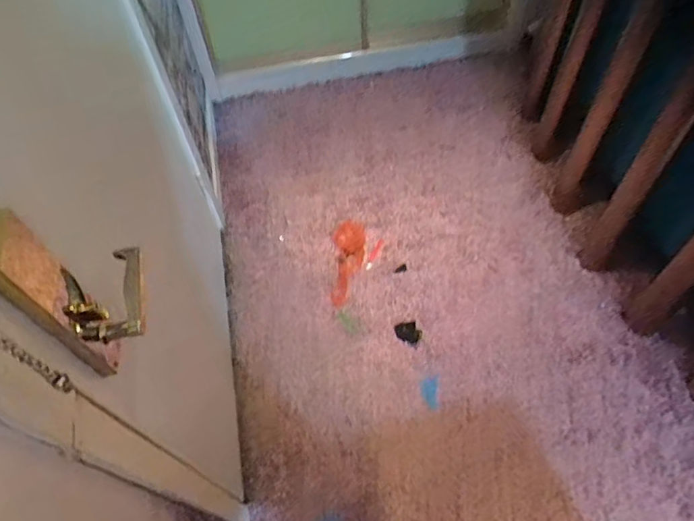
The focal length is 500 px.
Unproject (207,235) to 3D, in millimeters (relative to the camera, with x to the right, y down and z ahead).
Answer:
(-439, -78, 1589)

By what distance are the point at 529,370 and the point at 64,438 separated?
1291 mm

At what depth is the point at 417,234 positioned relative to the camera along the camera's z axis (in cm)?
176.7

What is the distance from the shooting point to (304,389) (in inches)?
58.65

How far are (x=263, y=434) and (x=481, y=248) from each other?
0.918 meters

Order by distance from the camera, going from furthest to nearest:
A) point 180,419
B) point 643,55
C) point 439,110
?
point 439,110, point 643,55, point 180,419

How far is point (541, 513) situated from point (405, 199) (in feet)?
3.522

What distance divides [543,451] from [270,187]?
1.259 metres

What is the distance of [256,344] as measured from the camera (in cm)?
156.8

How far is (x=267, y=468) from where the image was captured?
1.362 m

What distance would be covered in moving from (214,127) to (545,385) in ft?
5.185

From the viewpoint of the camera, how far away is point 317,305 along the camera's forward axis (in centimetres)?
164.9

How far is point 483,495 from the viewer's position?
1.316 m

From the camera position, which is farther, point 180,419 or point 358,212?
point 358,212

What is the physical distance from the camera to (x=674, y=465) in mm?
1330

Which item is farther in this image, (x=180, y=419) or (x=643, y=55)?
(x=643, y=55)

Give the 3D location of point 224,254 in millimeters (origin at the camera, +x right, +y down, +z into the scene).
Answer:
(-420, -22, 1727)

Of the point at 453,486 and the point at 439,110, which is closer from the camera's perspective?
the point at 453,486

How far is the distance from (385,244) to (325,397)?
56.5 cm

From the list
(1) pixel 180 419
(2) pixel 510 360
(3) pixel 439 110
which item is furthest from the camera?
(3) pixel 439 110

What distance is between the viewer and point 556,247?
5.564ft

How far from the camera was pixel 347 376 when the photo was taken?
150.3 cm

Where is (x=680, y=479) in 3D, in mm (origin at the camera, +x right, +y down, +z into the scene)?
(874, 573, 1322)
